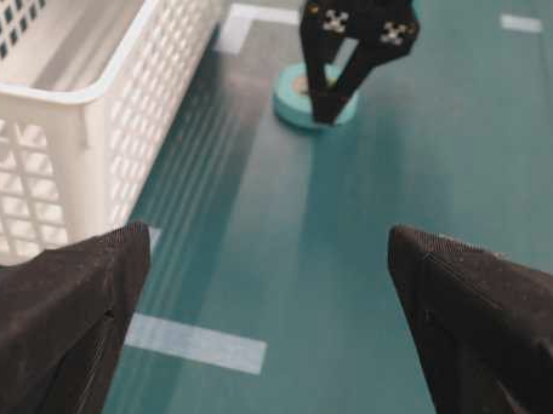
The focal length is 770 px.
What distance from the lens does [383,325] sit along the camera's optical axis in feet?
1.207

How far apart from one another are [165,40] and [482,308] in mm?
288

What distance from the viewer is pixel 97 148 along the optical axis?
0.984ft

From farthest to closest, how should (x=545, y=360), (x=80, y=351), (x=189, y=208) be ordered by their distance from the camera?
1. (x=189, y=208)
2. (x=80, y=351)
3. (x=545, y=360)

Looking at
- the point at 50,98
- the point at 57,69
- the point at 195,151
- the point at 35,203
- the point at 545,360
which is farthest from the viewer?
the point at 57,69

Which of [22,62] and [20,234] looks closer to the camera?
[20,234]

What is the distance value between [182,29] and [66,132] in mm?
150

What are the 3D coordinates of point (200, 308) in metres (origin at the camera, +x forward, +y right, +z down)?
(0.366, -0.036, 0.048)

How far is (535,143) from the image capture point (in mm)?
476

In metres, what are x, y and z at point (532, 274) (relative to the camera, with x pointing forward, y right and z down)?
(0.124, 0.041, 0.011)

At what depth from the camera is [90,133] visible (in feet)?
0.946

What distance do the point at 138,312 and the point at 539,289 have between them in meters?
0.269

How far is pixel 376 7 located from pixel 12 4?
21.8 cm

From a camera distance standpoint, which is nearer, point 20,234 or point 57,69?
point 20,234

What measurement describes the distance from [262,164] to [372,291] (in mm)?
106

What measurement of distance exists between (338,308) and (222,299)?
5.6 cm

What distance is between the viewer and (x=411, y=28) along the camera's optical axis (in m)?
0.389

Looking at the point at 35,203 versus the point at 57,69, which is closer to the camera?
the point at 35,203

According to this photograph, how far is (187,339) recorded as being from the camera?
13.87 inches

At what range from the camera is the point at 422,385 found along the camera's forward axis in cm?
34.6

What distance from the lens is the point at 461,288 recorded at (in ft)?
0.408

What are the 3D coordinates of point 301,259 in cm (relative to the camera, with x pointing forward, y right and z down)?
(39.3, 1.3, 2.7)

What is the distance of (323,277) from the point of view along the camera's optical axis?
38.6 cm
